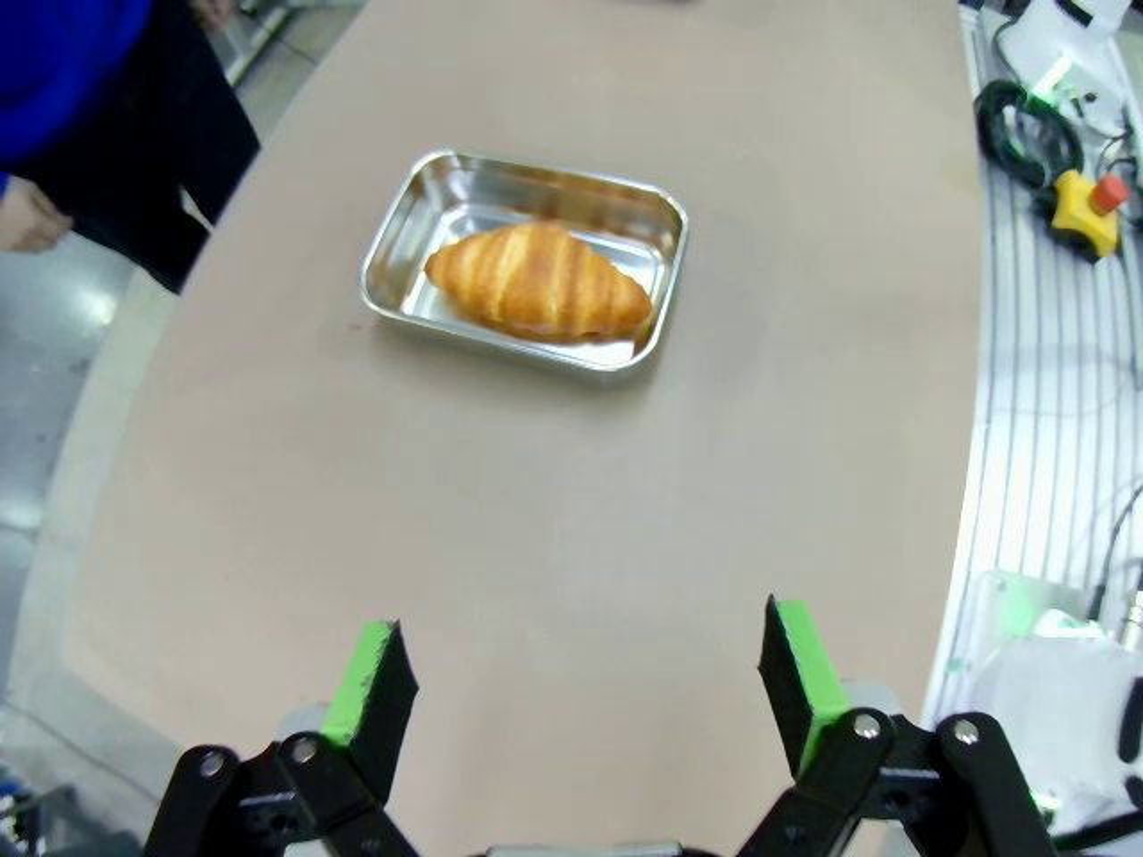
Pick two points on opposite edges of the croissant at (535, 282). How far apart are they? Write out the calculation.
Real span ≈ 12.9 cm
Endpoints: (434, 282), (636, 282)
Span in pixels = 636 − 434 = 202 px
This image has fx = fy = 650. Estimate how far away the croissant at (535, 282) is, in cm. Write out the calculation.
Distance from the camera = focal length × real span ÷ span in pixels = 650 × 12.9 ÷ 202 = 41.5 cm
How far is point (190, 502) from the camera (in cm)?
40.1
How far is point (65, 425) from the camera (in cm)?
144.5
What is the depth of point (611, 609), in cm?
37.2
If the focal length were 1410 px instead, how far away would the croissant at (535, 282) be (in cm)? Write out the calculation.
Distance from the camera = focal length × real span ÷ span in pixels = 1410 × 12.9 ÷ 202 = 90.0 cm
